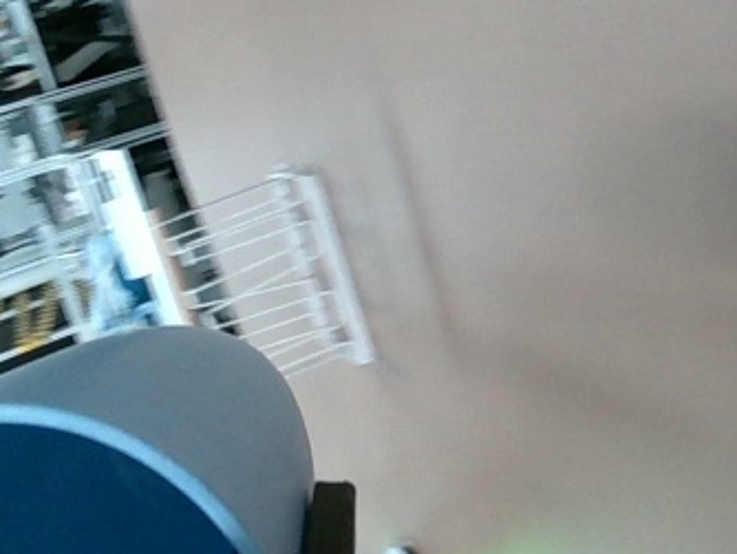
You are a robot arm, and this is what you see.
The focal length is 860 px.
**Tell me if the spot at (641,446) is farther away than the spot at (537,546). Answer in JSON.**
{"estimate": false}

**Which of the spot at (137,544) and the spot at (206,175) is at the greater distance from the camera? Answer in JSON.**
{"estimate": "spot at (206,175)"}

**How far are the spot at (537,546) and the spot at (206,175) from each other? Give it in centimetres. Answer in JSON.**
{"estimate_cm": 94.4}

**What distance separates the spot at (409,115) from the camera? Give it in centimetres. Answer in JSON.**
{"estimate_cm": 70.5}

**Which has the larger distance to the camera, the spot at (336,491) or the spot at (519,43)? Answer in JSON.**
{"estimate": "spot at (519,43)"}

**Compute the norm of the vector from the spot at (137,544) to the spot at (641,446). Give it in centimetres. Answer in JSON.**
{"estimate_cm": 43.8}

